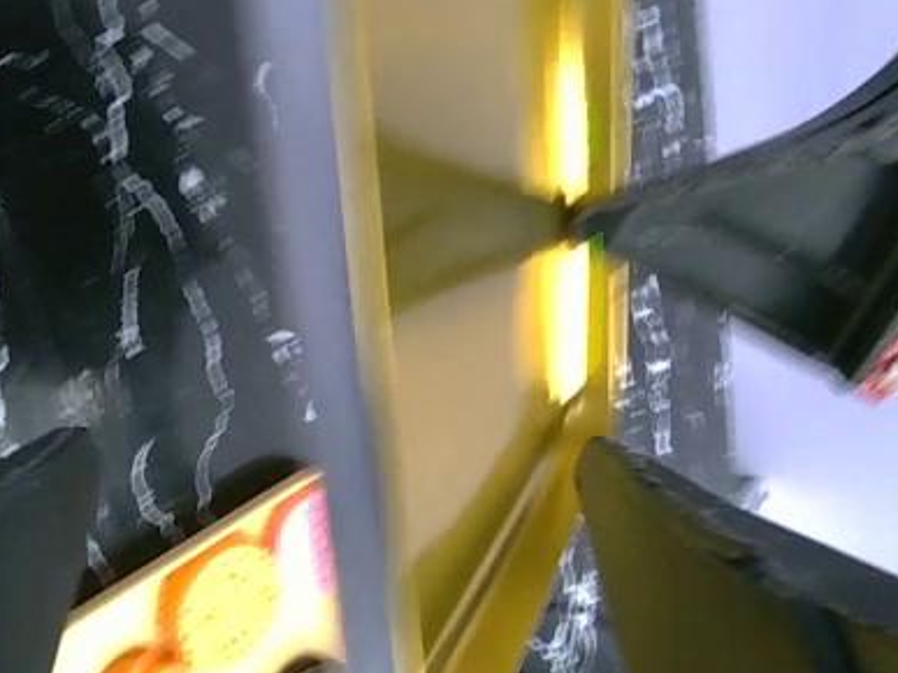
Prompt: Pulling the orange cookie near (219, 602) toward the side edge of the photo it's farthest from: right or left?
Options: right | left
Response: right

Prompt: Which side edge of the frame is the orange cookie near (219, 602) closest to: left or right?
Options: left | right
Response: left

